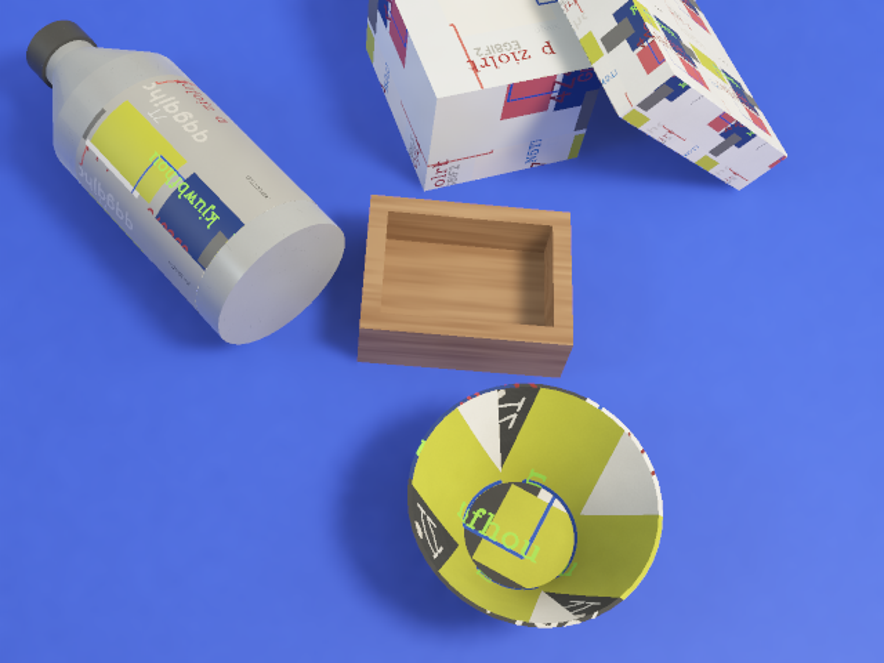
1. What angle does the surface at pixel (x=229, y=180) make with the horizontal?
4°
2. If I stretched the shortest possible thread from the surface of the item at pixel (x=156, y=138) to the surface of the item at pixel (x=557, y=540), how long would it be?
9.1 centimetres
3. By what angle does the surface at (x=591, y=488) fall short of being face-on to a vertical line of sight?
59°
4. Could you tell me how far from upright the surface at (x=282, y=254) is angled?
0°
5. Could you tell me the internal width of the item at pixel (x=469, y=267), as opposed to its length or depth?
5.3 centimetres
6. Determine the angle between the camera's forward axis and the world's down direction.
30°
